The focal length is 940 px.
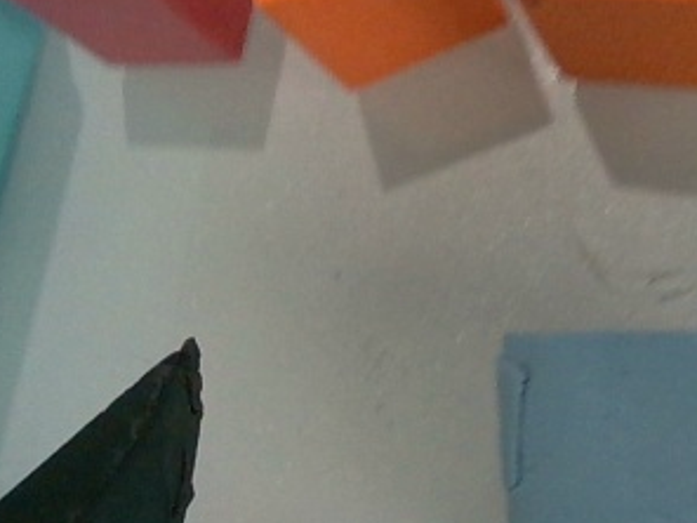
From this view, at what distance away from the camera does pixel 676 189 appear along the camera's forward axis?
267 mm

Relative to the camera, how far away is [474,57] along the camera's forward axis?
30.8 centimetres

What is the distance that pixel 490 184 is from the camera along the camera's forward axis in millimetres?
295

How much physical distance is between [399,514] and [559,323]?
0.073 m

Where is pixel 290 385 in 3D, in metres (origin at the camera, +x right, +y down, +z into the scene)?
(-0.017, 0.039, 0.311)

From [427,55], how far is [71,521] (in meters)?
0.254

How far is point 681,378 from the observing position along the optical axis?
7.54 inches

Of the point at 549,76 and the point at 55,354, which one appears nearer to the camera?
the point at 549,76

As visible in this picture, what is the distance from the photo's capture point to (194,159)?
35.2cm

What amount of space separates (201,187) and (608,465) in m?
0.199

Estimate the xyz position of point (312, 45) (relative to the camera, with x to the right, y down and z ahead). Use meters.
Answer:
(-0.011, -0.068, 0.294)

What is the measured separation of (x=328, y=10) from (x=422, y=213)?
0.234ft

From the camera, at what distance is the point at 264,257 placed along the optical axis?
32.8cm

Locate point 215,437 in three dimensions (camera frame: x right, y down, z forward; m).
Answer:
(-0.042, 0.056, 0.320)

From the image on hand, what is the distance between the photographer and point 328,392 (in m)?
0.304

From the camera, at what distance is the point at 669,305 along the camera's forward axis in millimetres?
261

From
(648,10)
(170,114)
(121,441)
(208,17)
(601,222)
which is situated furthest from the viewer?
(170,114)

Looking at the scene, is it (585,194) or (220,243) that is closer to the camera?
(585,194)

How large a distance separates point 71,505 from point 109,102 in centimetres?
31.4

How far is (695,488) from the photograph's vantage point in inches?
7.27

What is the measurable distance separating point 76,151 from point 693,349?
264mm

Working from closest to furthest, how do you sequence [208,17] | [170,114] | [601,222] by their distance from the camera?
1. [601,222]
2. [208,17]
3. [170,114]

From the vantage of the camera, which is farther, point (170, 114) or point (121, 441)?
point (170, 114)
